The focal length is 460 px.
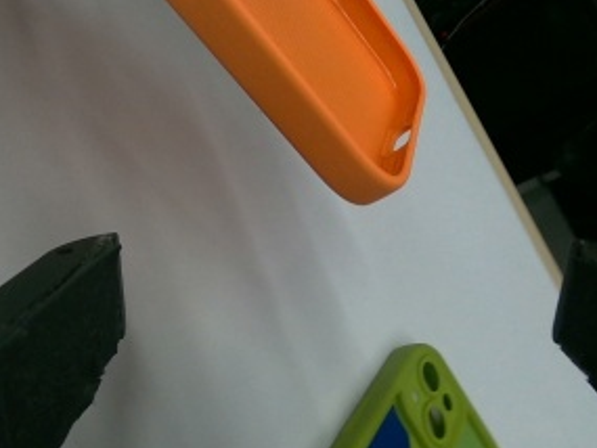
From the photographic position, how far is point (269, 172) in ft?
0.660

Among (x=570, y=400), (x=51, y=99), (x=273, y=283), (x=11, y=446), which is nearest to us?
(x=11, y=446)

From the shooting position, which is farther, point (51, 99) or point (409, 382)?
point (409, 382)

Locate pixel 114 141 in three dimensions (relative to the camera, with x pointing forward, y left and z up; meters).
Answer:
(0.157, 0.064, 0.029)

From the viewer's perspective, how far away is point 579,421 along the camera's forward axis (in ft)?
0.968

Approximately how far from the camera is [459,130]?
370 millimetres

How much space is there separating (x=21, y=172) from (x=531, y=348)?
0.296 m

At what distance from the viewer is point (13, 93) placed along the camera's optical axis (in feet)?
0.461

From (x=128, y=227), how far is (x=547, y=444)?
257 mm

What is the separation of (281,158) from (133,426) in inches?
5.01

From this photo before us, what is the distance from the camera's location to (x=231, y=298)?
16.2 cm

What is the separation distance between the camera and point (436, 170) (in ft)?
1.022

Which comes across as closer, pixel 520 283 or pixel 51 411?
pixel 51 411

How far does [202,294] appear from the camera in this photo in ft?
0.509

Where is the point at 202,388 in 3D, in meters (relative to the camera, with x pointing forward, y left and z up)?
(0.142, 0.030, -0.051)

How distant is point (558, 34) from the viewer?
1.243 meters

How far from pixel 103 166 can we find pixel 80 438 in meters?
0.082

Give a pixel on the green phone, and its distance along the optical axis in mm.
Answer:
(419, 413), 183 mm
